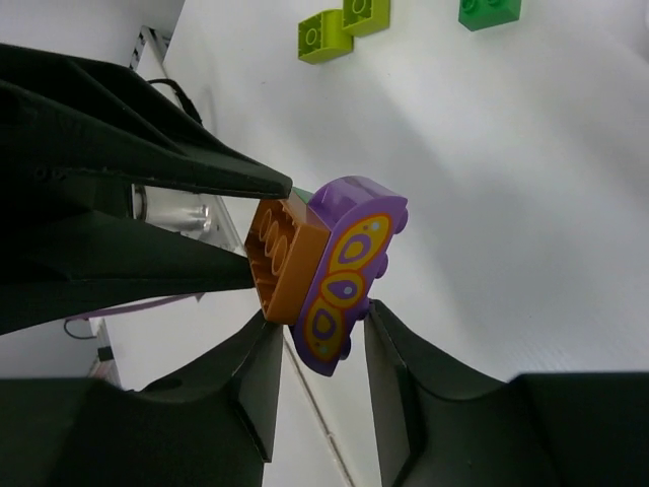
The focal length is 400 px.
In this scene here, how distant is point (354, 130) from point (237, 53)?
21.4 cm

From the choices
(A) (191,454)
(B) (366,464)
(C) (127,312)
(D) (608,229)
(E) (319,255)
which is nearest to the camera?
(A) (191,454)

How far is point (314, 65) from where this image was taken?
0.37 meters

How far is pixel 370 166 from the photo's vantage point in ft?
1.08

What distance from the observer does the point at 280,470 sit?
42.7cm

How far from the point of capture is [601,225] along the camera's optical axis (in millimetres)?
218

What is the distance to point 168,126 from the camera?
145mm

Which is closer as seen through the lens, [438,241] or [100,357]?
[438,241]

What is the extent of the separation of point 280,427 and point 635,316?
342 mm

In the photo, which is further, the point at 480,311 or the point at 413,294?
the point at 413,294

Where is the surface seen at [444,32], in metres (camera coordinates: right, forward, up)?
(0.079, 0.278, 0.151)

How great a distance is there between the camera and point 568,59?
226mm

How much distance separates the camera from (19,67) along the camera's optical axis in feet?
0.36

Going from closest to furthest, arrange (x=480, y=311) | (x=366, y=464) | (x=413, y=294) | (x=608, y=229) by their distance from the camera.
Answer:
(x=608, y=229), (x=480, y=311), (x=413, y=294), (x=366, y=464)

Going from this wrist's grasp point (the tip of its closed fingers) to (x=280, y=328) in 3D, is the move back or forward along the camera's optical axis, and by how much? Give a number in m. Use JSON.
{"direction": "back", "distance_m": 0.019}

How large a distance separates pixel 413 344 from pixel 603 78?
0.21 metres

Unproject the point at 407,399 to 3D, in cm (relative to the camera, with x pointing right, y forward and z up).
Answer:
(1.4, 7.3, -2.8)

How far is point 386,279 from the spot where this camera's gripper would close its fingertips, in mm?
180

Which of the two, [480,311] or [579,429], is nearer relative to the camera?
[579,429]

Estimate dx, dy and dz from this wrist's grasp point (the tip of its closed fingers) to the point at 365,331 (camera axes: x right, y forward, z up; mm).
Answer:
(15, -6, -8)

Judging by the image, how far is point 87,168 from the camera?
10.4 centimetres

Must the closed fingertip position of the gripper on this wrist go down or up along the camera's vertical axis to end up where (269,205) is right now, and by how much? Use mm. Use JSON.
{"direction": "up", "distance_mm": 38}

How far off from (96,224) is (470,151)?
22.5 cm

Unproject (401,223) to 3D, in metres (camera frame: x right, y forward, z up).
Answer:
(0.021, 0.121, 0.008)

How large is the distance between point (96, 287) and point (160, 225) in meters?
0.38

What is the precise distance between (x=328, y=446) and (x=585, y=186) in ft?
1.01

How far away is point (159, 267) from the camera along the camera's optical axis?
0.437ft
